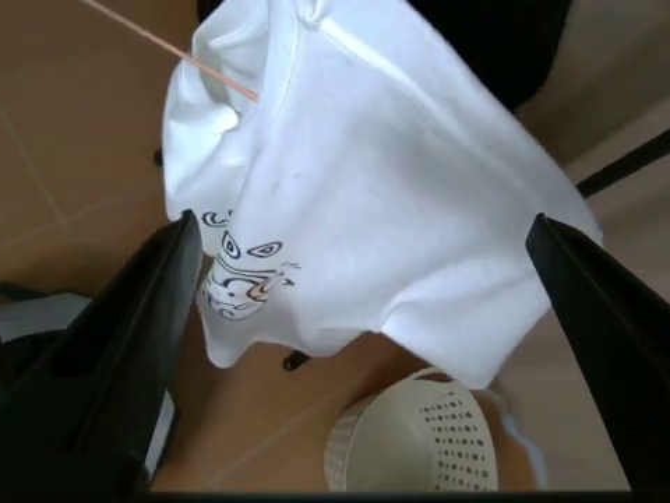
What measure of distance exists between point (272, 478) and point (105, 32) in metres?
1.46

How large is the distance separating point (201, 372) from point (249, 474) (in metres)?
0.30

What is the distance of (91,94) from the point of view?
4.441ft

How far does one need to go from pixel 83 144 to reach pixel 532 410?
4.939 ft

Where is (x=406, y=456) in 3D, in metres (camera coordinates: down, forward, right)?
(0.576, 1.259, 0.203)

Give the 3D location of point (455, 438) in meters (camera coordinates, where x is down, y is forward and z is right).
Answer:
(0.481, 1.155, 0.312)

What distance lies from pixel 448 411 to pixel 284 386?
456mm

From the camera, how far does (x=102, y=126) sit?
1.33 metres

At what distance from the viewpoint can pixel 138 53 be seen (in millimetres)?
1450

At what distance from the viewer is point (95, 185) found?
1.28 metres

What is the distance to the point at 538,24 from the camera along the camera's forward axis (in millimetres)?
652

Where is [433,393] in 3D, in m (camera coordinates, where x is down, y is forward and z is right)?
(0.368, 1.167, 0.256)

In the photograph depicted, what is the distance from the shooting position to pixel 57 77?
4.393ft

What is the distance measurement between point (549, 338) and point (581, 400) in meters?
0.17

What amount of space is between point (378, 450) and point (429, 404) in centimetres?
19.9

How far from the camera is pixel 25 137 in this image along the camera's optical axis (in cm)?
125.6

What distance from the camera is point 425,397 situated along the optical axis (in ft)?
3.92

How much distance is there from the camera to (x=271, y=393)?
1.26 metres
